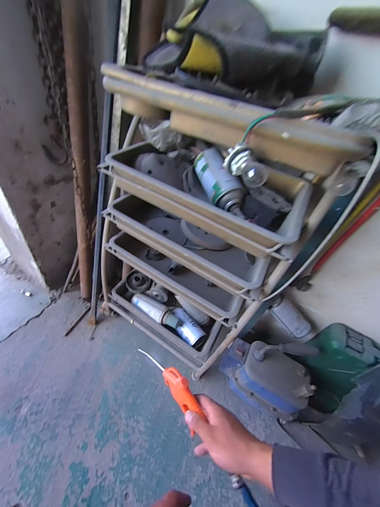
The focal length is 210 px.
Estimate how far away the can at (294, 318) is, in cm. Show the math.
Endpoints: (274, 300), (309, 338)
True size: about 15.5 cm
Size in pixels = sqrt((309 - 274)^2 + (338 - 300)^2) = 52 px
Distance from the camera = focal length * true size / size in pixels = 210 * 15.5 / 52 = 62.6 cm
